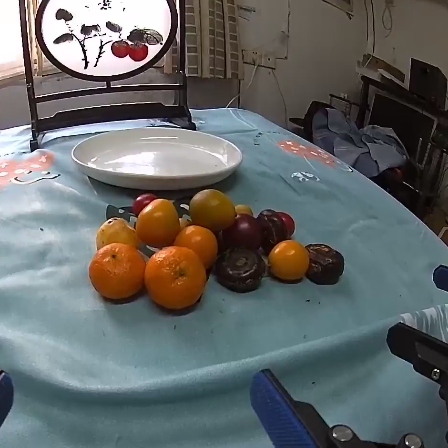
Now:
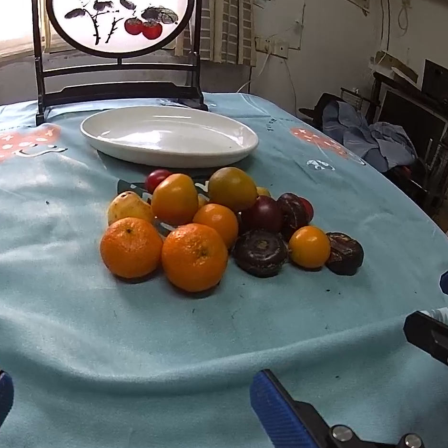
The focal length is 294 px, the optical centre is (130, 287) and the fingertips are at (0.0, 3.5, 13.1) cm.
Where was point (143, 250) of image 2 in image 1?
[127, 274]
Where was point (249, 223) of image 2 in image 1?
[228, 241]
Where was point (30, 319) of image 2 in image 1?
[27, 339]
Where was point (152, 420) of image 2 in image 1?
[136, 427]
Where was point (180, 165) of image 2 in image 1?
[166, 187]
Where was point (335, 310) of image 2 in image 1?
[315, 319]
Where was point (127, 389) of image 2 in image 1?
[113, 399]
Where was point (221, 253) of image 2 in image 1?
[199, 272]
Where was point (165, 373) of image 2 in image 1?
[145, 383]
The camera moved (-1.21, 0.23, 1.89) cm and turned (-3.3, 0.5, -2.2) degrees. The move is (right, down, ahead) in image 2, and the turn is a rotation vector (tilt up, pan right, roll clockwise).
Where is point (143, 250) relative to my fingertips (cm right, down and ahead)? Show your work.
Match in image 1: (127, 274)
Lens distortion: small
With the camera's turn undone = (127, 274) rotated by (3.3, -0.5, 2.2) degrees = (125, 257)
Disparity in x = 125 − 143 = -18 px
Pixels from centre = 125 − 130 = -5 px
Depth = (focal length × move right − pixels from centre × move ahead) ÷ disparity = (294 × (-1.21) − (-5) × 1.89) ÷ (-18) = (-355.74 − (-9.45)) ÷ (-18) = -346.29 ÷ (-18) = 19.2 cm
Right of the camera = (x − centre x) × depth ÷ focal length = (143 − 130) × 19.2 ÷ 294 = 0.8 cm
Down from the camera = (y − centre y) × depth ÷ focal length = (250 − 287) × 19.2 ÷ 294 = -2.4 cm
Offset = (right, down, depth) − fingertips = (0.8, -2.4, 19.2) − (0.0, 3.5, 13.1) = (0.8, -5.9, 6.1) cm
If I closed now, would that point be between the fingertips? no
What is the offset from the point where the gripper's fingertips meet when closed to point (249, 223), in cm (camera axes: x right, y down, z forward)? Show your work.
Match in image 1: (228, 241)
Lens distortion: too large to triangulate
Depth ≈ 23.1 cm
Right of the camera ≈ 10.0 cm
Down from the camera ≈ -5.5 cm
Offset = (right, down, depth) − fingertips = (10.0, -5.5, 23.1) − (0.0, 3.5, 13.1) = (10.0, -9.0, 10.0) cm
If I closed now, would that point be between the fingertips? no
